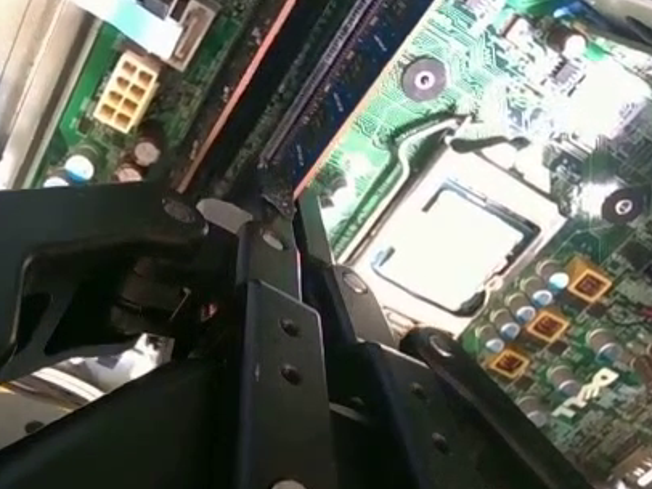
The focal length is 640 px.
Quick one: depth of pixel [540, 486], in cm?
9.6 cm
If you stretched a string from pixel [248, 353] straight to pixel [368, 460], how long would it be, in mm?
22 mm
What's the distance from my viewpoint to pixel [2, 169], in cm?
18.0 cm
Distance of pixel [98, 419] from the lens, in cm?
6.9 cm
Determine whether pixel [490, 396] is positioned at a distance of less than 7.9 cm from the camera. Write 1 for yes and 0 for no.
0
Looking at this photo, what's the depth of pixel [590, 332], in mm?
224 mm
